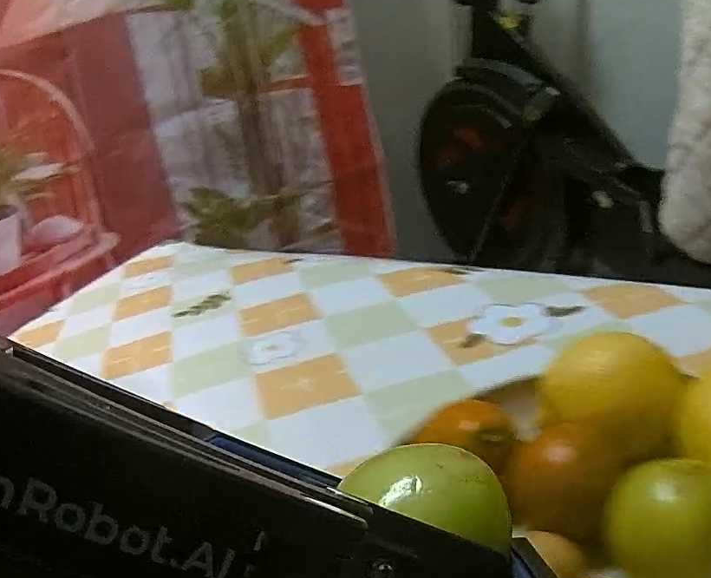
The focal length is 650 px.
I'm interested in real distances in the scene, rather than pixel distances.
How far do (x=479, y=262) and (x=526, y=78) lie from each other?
45.1cm

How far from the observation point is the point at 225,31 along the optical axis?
3.374 feet

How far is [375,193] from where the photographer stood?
1.232 meters

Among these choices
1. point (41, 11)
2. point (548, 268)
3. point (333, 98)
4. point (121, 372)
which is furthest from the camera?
point (548, 268)

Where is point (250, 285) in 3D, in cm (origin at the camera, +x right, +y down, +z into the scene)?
(-8.9, -0.4, 54.6)

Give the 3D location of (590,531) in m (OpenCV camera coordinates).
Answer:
(0.081, 0.082, 0.202)

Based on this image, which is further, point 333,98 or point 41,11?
point 333,98

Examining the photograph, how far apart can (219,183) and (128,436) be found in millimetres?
1081

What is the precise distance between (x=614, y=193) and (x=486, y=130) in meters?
0.468

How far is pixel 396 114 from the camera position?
5.205 feet

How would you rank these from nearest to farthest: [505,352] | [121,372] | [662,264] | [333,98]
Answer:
[505,352] → [121,372] → [662,264] → [333,98]

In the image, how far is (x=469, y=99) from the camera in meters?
1.289

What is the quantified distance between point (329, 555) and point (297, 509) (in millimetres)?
10

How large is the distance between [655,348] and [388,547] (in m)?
0.189

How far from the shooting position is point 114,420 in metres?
0.064

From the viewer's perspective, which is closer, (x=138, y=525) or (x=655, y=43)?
(x=138, y=525)

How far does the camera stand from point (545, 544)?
19.6 cm

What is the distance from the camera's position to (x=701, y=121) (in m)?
0.655

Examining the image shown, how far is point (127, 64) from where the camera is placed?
38.08 inches

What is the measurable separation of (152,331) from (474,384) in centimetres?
27.6

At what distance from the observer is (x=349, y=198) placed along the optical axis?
3.985 ft

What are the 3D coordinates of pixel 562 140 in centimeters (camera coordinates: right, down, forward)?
(37.3, -28.5, 114.0)

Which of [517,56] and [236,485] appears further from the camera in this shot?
[517,56]
